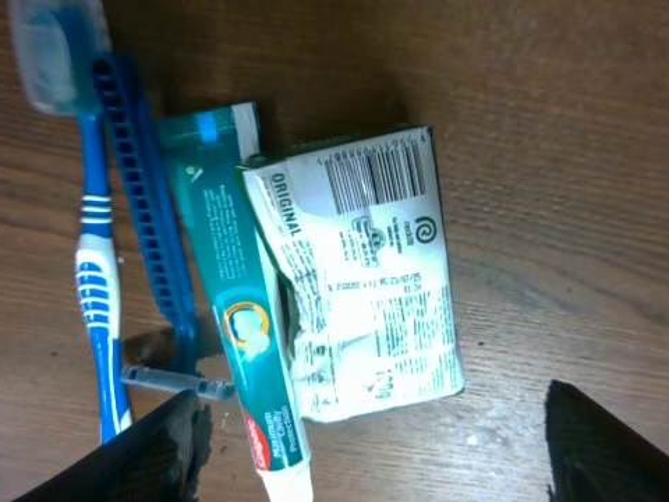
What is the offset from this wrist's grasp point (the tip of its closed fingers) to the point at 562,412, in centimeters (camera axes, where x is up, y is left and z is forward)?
(0.3, -3.9, -1.0)

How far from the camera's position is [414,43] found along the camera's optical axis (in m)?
0.14

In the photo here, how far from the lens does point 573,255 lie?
156 mm

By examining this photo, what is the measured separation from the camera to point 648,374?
0.546 feet

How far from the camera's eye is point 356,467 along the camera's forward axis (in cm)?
18.5

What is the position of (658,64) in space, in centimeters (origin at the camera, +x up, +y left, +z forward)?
(6.0, -10.4, 13.9)

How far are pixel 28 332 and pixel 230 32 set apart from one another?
0.13m

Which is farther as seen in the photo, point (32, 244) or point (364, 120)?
point (32, 244)

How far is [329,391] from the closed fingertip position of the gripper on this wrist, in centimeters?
4.9

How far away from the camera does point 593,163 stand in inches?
5.84

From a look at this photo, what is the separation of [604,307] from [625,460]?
0.11 meters

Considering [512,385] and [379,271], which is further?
[512,385]

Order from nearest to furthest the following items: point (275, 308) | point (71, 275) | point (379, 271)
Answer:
point (379, 271) < point (275, 308) < point (71, 275)

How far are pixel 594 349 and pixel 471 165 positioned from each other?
85 mm

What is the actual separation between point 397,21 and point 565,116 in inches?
2.48

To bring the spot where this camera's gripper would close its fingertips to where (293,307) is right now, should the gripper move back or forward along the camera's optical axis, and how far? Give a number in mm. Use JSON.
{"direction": "forward", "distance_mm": 45}

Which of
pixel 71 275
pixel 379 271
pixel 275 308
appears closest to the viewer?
pixel 379 271

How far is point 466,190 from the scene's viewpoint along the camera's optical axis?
0.15 metres

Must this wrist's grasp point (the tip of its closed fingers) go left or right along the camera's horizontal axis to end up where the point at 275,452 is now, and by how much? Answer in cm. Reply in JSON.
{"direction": "left", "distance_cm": 2.5}

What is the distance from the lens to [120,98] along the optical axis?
13.4cm

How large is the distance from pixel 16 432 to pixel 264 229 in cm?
15.0

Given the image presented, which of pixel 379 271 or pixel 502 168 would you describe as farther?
pixel 502 168

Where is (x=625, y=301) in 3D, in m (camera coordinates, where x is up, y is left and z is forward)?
(-0.019, -0.107, 0.160)

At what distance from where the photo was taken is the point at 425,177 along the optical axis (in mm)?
123

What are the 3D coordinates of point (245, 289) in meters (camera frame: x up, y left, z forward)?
(-0.012, 0.028, 0.148)

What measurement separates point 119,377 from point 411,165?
0.421 ft

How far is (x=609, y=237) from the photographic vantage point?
15.4 cm
